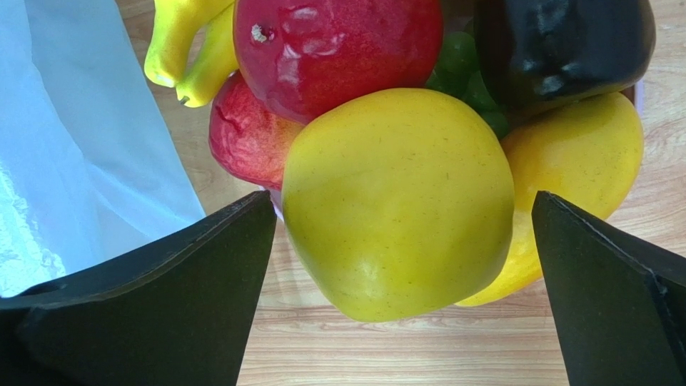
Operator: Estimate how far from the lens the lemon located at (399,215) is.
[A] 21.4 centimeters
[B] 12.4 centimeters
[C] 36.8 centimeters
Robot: [B] 12.4 centimeters
